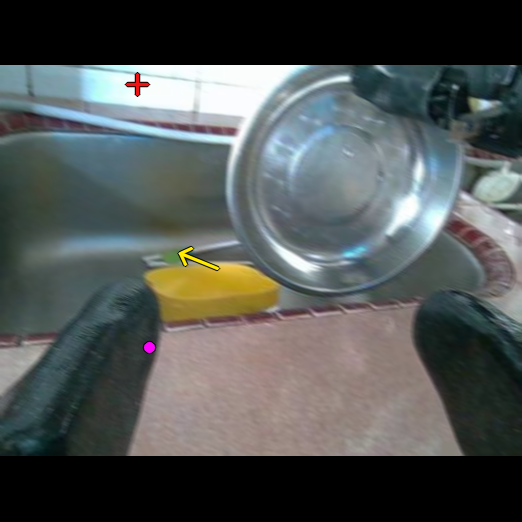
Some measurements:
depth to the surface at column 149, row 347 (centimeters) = 9
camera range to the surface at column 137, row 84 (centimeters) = 50
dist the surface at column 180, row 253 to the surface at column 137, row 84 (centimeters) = 21
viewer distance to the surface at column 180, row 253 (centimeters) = 51
